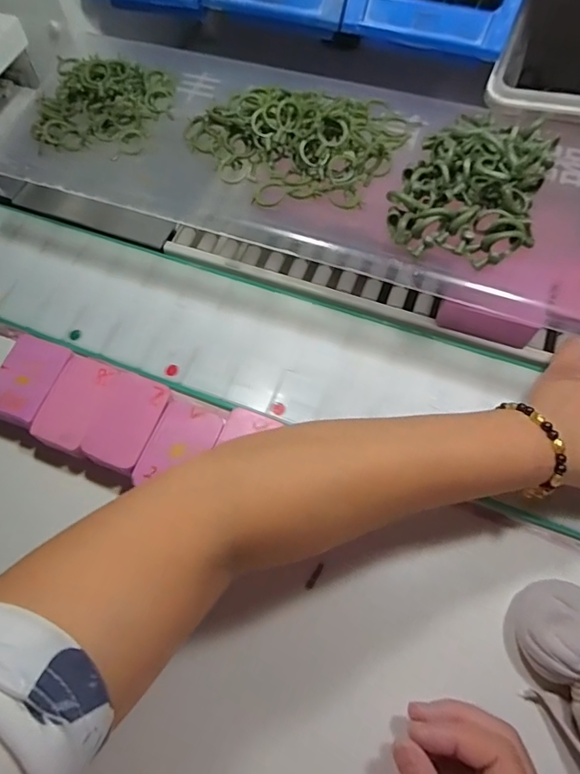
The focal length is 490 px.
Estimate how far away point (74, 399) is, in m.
0.375
